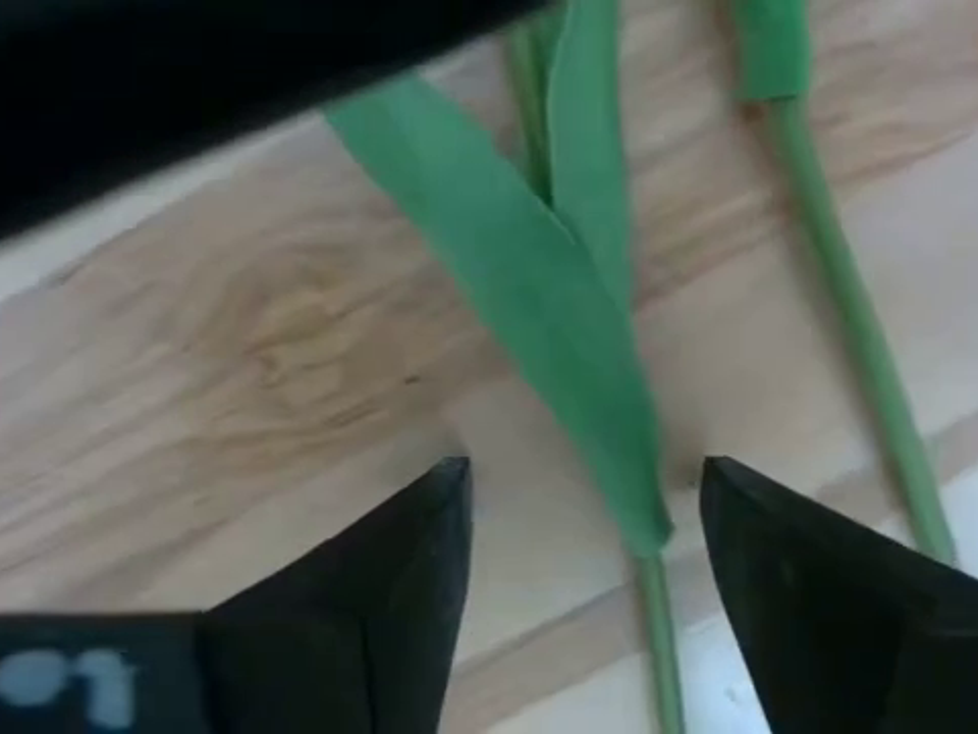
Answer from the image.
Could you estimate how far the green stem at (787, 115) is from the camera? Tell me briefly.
Approximately 3.8 inches.
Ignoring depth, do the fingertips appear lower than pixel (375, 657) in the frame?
No.
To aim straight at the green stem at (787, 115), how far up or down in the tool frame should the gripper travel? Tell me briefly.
Estimate: 2.3 inches up.
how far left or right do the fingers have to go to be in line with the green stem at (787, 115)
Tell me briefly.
Estimate: 1.1 inches right.
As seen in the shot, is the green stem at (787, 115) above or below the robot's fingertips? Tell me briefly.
The green stem at (787, 115) appears above the robot's fingertips in the shot.
